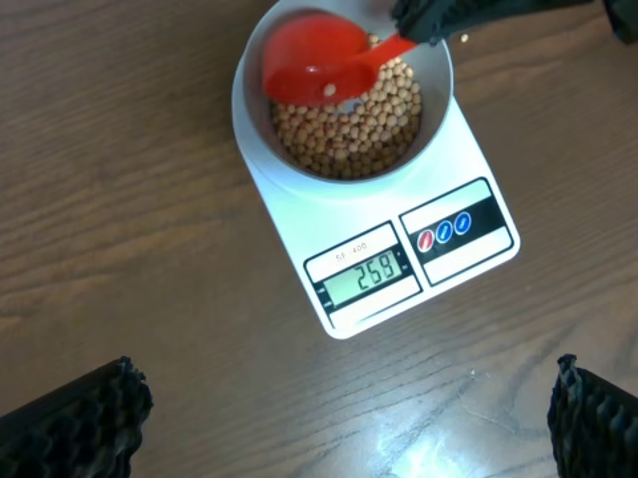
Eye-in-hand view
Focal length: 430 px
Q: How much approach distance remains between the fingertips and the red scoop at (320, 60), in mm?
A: 167 millimeters
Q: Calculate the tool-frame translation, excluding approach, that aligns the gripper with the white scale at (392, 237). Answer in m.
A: 0.027 meters right, 0.057 meters down
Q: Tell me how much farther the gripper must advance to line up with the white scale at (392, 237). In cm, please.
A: 19.8 centimeters
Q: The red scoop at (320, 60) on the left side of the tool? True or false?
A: true
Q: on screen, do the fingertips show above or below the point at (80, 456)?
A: above
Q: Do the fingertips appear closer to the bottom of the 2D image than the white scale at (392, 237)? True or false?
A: true
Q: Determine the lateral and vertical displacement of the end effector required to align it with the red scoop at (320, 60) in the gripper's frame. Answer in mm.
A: 16 millimeters left, 58 millimeters up
